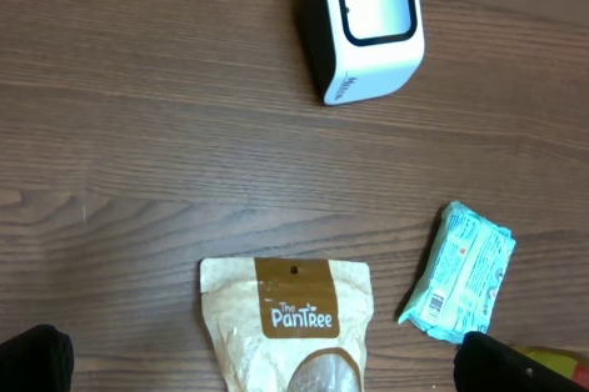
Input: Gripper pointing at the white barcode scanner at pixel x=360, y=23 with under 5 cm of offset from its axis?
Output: no
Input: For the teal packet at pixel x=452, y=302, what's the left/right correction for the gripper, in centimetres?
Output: right 17.1 cm
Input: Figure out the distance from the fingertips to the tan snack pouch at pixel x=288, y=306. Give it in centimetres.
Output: 22.6 cm
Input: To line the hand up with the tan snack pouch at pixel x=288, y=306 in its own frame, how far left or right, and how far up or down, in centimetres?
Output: right 2.2 cm, then down 13.7 cm
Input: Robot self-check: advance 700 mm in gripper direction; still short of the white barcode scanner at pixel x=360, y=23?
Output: no
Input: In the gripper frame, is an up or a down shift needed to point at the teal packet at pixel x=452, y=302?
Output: down
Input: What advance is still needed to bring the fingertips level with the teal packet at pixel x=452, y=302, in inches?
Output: 8.4 in
